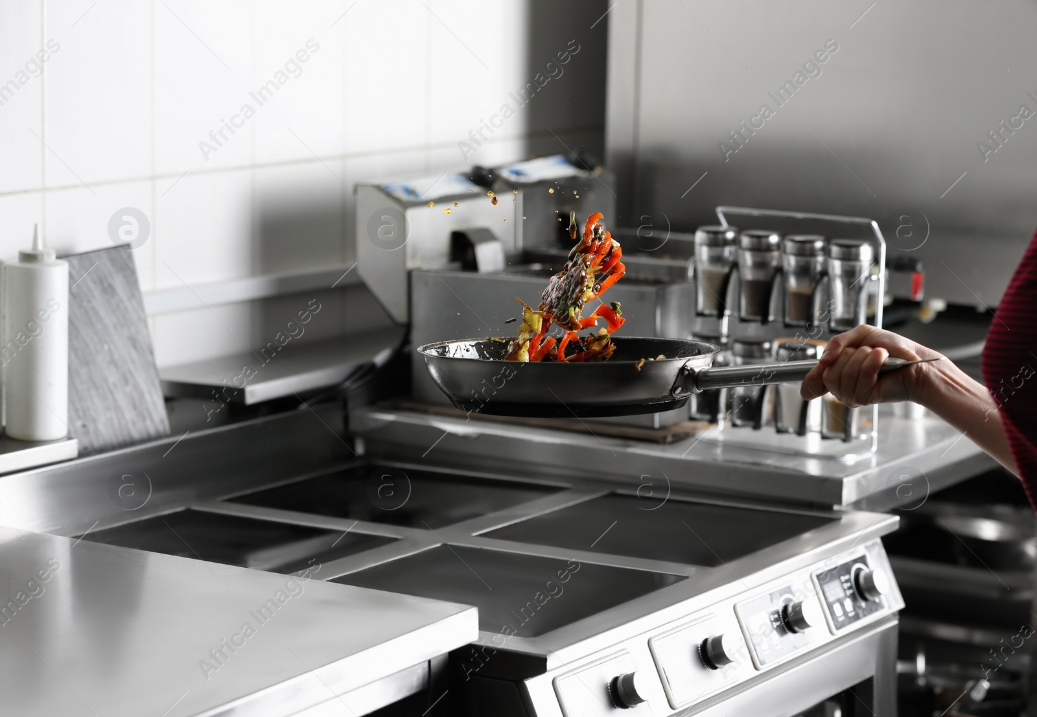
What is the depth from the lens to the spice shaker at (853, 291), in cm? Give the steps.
Opposite edges: (850, 239), (846, 331)
Actual size across the view ≈ 11.1 cm
Size in pixels = √((850 − 846)² + (331 − 239)²) = 92 px
Focal length ≈ 2830 px
Distance = focal length × actual size / size in pixels = 2830 × 11.1 / 92 = 341.4 cm
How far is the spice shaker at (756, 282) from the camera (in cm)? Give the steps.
Opposite edges: (759, 229), (759, 322)
Actual size across the view ≈ 11.3 cm
Size in pixels = 322 − 229 = 93 px
Distance = focal length × actual size / size in pixels = 2830 × 11.3 / 93 = 343.9 cm
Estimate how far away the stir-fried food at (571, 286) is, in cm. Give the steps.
Opposite edges: (598, 212), (557, 361)
Actual size across the view ≈ 15.9 cm
Size in pixels = √((598 − 557)² + (361 − 212)²) = 155 px
Distance = focal length × actual size / size in pixels = 2830 × 15.9 / 155 = 290.3 cm
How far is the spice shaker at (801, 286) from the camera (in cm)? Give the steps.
Opposite edges: (802, 234), (805, 326)
Actual size across the view ≈ 11.2 cm
Size in pixels = √((805 − 802)² + (326 − 234)²) = 92 px
Distance = focal length × actual size / size in pixels = 2830 × 11.2 / 92 = 344.5 cm
